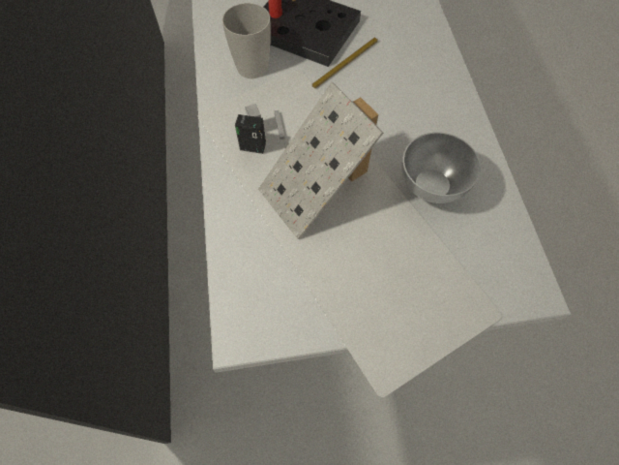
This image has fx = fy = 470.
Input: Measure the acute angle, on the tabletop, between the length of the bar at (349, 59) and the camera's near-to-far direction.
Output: 44°
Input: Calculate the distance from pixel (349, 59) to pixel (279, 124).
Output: 23.4 cm
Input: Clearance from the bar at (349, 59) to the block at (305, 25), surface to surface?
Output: 1.6 cm
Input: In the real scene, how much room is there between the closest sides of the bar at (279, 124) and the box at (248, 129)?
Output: 2.9 cm
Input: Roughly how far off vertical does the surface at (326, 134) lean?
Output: 43°
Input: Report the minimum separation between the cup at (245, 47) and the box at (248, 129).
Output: 15.5 cm
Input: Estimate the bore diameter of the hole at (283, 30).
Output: 2.7 cm
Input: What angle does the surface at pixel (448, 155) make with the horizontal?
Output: 58°
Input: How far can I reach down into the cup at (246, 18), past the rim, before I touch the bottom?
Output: 12.0 cm
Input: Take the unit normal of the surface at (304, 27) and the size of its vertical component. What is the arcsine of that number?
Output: 90°
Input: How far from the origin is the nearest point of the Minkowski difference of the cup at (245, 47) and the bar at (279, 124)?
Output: 10.5 cm
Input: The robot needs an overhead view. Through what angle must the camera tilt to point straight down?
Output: 27°
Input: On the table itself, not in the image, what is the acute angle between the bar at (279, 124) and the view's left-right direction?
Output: 78°
